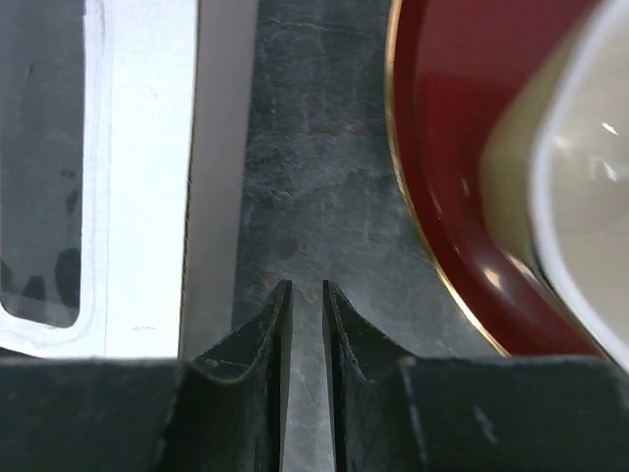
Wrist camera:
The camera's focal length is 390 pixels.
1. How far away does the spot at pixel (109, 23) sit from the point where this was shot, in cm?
Roughly 14.4 cm.
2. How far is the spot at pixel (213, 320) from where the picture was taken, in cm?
Depth: 18.3 cm.
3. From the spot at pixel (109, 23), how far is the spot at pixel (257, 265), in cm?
The distance is about 12.4 cm.
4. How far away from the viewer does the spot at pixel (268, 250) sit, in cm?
Approximately 20.3 cm.
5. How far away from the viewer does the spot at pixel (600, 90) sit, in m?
It's about 0.148 m away.
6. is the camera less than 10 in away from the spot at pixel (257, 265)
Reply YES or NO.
YES
